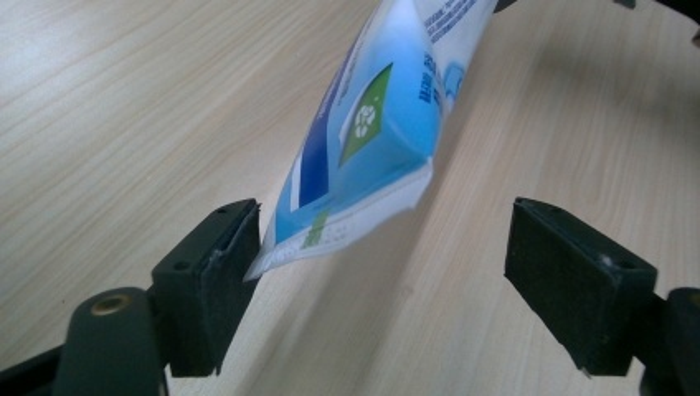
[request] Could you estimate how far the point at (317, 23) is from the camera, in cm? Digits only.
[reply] 25.4
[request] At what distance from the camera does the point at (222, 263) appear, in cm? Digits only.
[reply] 7.4
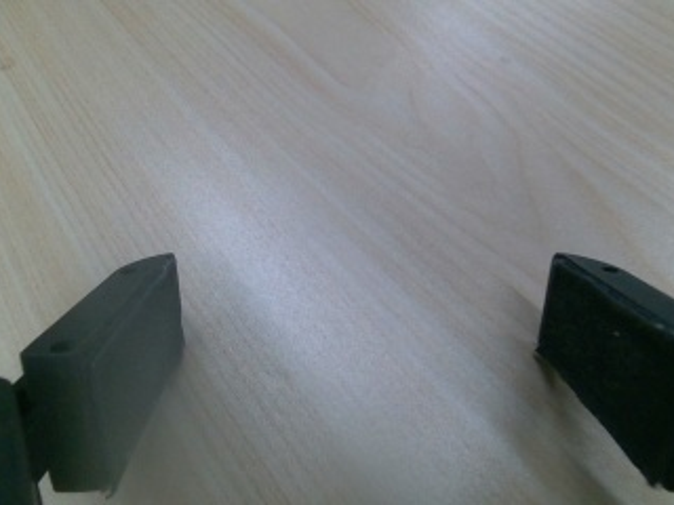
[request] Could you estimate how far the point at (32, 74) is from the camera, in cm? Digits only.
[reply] 14.5
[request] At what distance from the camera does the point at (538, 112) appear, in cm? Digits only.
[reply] 14.0
